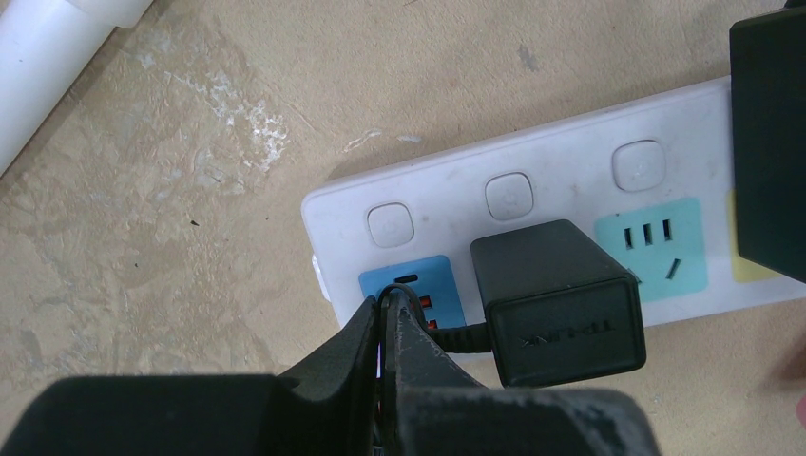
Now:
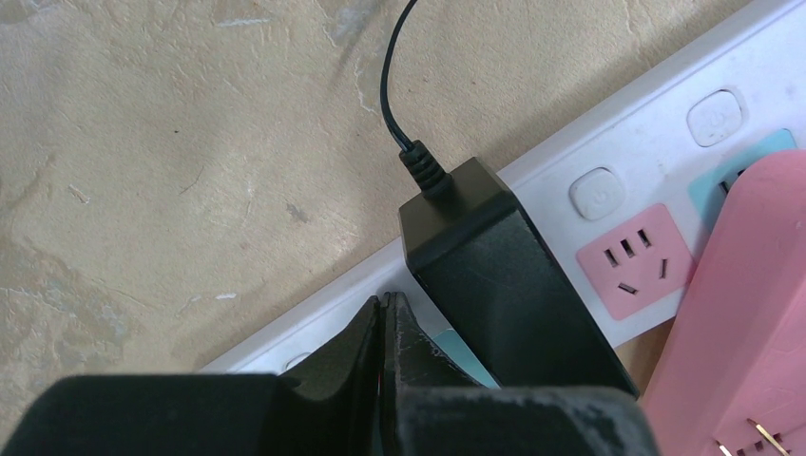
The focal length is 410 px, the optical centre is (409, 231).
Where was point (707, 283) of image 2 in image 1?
out of view
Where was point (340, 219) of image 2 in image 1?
[572, 77]
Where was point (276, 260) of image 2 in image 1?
[482, 108]
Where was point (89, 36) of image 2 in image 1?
out of view
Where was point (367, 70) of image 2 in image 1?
out of view
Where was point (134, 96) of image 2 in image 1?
out of view
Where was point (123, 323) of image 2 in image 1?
[281, 145]
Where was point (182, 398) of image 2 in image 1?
on the gripper
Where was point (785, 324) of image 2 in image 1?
out of view
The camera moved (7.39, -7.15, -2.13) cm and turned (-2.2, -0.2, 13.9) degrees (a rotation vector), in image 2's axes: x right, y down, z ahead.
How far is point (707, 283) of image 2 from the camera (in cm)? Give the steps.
In image 1: out of view, so can't triangulate
Depth ≈ 13.0 cm
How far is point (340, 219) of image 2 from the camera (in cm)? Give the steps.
In image 1: (572, 77)
Lens distortion: small
Corrected for the turn = (572, 77) rotated by (2.2, 0.2, -13.9) degrees = (532, 23)
Disparity in y = 23 - 219 = -196 px
Pixels from centre = 23 - 231 = -208 px
Depth = (focal length × move down - pixels from centre × move ahead) / disparity = (410 × (-7.15) - (-208) × (-2.13)) / (-196) = (-2931.5 - 443.04) / (-196) = -3374.54 / (-196) = 17.2 cm
